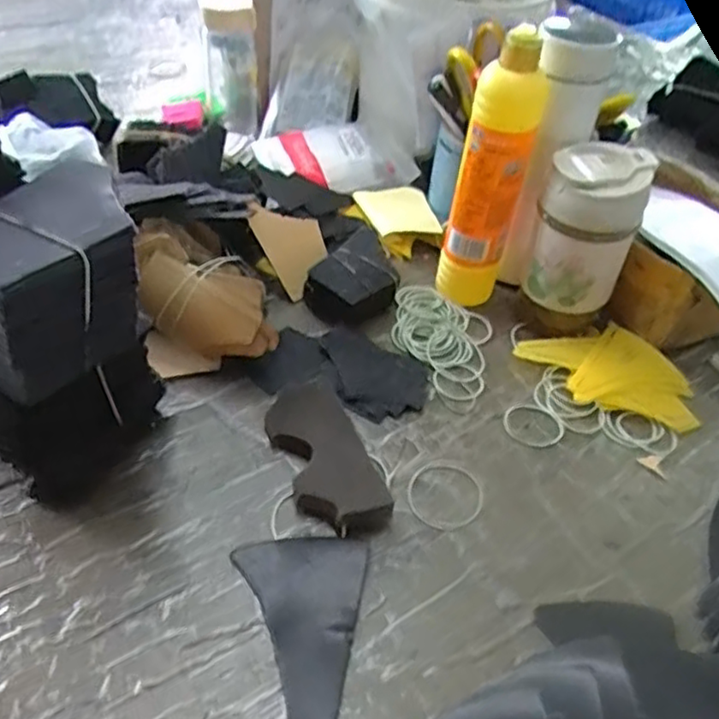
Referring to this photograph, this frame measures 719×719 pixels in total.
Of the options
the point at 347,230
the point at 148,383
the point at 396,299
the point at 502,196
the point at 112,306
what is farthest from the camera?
the point at 347,230

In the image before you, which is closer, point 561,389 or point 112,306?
point 112,306

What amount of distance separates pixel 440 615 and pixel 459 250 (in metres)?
0.315

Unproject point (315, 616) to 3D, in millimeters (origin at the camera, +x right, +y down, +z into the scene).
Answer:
(-26, 153, 403)

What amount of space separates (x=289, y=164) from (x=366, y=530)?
42.9 centimetres

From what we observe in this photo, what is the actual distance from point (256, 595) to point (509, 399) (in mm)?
252

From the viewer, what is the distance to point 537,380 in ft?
1.850

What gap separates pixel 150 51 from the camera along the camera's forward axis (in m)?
0.972

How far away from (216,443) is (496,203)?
0.294 meters

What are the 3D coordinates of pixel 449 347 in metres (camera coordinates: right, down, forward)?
(0.077, -0.010, 0.583)

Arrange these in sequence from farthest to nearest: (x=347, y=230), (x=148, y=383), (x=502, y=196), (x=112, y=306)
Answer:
(x=347, y=230), (x=502, y=196), (x=148, y=383), (x=112, y=306)

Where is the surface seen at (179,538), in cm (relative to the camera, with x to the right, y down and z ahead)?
(-11.6, 11.5, 43.7)

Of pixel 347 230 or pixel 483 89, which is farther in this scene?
pixel 347 230

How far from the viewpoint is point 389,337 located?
0.585m

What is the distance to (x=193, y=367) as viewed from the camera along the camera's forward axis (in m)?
0.541

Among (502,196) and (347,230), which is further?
(347,230)

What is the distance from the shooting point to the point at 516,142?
0.515 meters

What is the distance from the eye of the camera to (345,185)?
2.420ft

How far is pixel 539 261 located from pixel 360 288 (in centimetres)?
14.9

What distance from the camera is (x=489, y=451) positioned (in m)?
0.512

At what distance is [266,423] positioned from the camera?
0.508m

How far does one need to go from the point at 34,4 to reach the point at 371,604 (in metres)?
1.107

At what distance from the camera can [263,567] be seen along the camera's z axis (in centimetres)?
42.6
